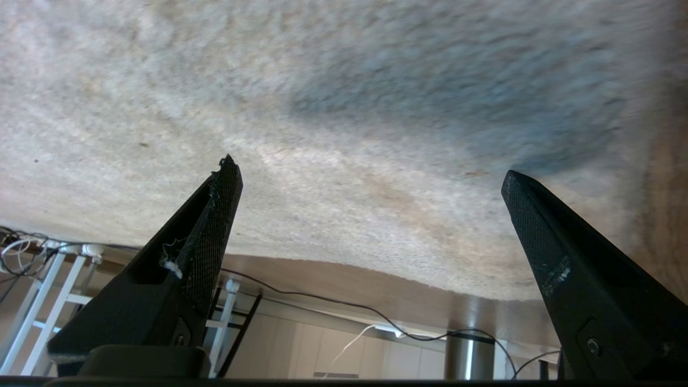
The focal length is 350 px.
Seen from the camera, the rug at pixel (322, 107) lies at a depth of 12.1 cm.
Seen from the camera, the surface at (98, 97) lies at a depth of 15.1 cm.
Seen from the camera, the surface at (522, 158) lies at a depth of 11.5 cm.
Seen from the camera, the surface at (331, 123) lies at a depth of 12.7 cm.
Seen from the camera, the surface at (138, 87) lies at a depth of 13.4 cm.
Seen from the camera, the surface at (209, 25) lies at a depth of 10.2 cm.
